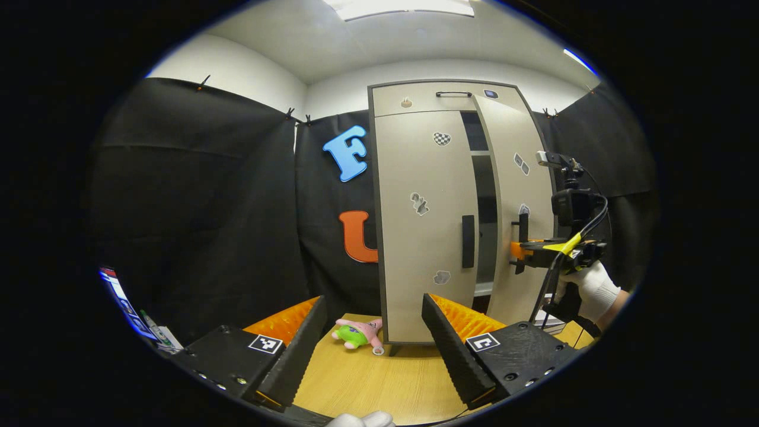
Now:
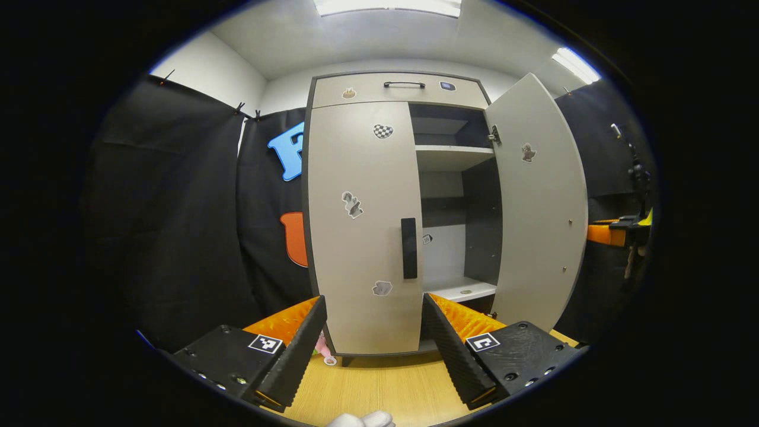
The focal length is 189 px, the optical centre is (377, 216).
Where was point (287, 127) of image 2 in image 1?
[340, 131]
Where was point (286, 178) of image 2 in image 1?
[343, 179]
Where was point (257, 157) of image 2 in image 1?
[313, 159]
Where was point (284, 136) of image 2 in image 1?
[338, 140]
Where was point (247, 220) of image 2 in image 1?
[306, 219]
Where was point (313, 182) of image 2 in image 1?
[383, 185]
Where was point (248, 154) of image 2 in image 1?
[303, 157]
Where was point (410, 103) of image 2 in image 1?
[462, 112]
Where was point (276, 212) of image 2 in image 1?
[335, 210]
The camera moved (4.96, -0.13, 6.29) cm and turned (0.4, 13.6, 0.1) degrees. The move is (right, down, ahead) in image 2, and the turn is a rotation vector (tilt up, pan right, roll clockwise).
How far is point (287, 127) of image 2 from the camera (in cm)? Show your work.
Match in image 1: (340, 131)
Lens distortion: too large to triangulate
Depth ≈ 82.8 cm
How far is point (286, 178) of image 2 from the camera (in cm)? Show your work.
Match in image 1: (343, 179)
Lens distortion: too large to triangulate
Depth ≈ 82.8 cm
